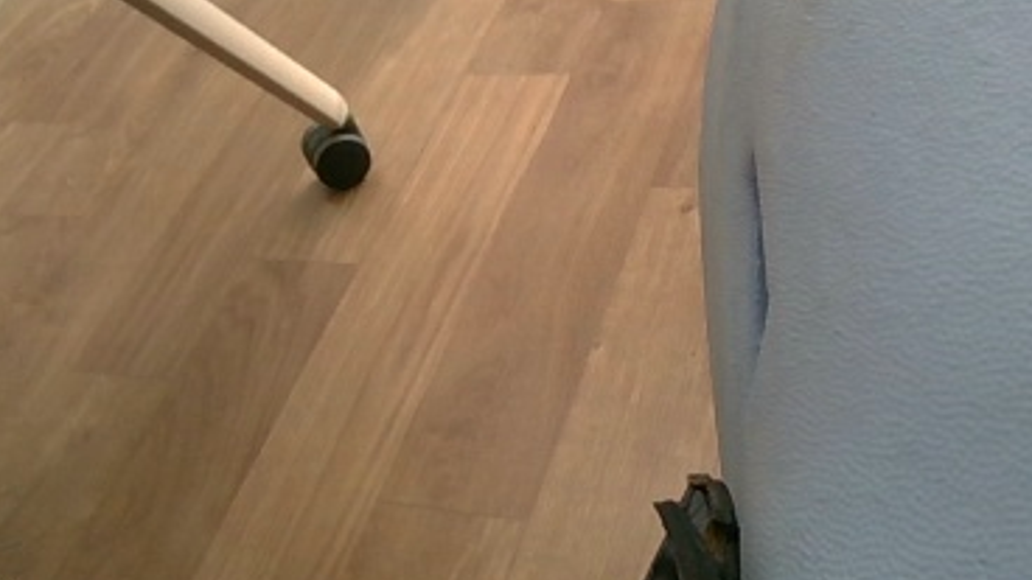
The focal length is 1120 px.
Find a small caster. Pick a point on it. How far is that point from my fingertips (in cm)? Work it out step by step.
Where the fingertips would meet: at (747, 511), depth ≈ 10.2 cm
Small caster: at (335, 149), depth ≈ 93.6 cm
Forward = object depth − fingertip depth = 93.6 − 10.2 = 83.4 cm
Right of the fingertips ≈ -27.1 cm
Down from the fingertips ≈ -12.7 cm
Distance = √(forward² + right² + down²) = √(83.4² + (-27.1)² + (-12.7)²) = 88.6 cm
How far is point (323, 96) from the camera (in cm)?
90.0
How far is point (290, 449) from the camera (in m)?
0.781
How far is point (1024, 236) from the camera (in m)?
0.065
